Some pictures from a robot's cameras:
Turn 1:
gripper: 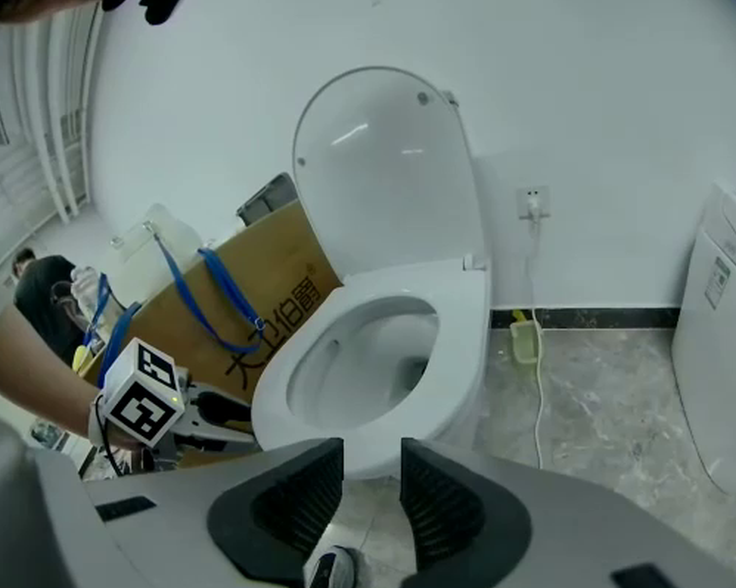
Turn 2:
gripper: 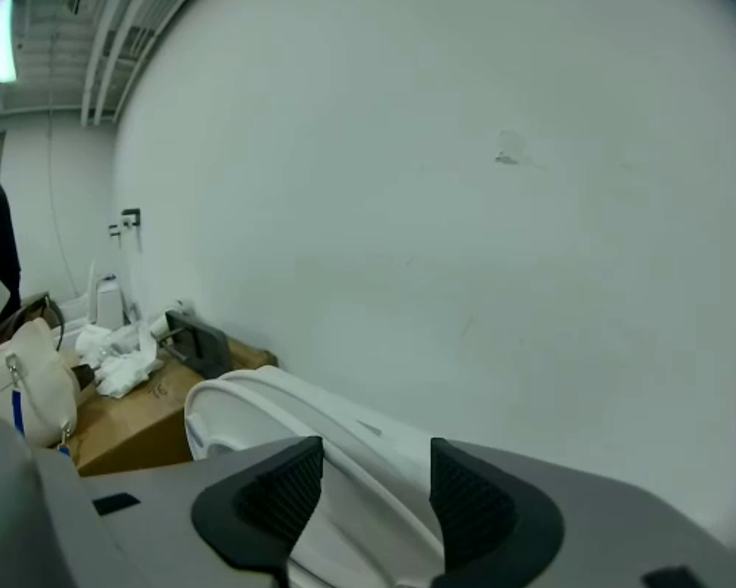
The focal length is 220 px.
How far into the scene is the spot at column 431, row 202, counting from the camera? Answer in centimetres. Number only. 28.4
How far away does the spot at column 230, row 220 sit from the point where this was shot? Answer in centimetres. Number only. 49.3
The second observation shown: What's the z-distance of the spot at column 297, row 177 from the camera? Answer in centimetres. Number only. 38.0
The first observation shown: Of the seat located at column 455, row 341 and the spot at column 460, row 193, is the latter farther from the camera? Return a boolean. True
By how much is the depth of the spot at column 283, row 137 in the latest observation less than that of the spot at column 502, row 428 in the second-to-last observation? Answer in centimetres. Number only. 10.5
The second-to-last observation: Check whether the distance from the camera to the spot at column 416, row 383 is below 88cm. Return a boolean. True
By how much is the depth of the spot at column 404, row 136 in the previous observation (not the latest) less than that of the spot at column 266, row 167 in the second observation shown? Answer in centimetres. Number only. 6.5
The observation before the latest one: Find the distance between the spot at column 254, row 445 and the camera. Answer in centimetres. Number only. 23.5
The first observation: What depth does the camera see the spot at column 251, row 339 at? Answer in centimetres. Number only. 47.7
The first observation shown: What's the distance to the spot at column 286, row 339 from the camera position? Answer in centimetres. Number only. 56.3
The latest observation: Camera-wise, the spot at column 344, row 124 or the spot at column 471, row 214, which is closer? spot at column 471, row 214
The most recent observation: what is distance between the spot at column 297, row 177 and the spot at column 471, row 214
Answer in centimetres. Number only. 30.2
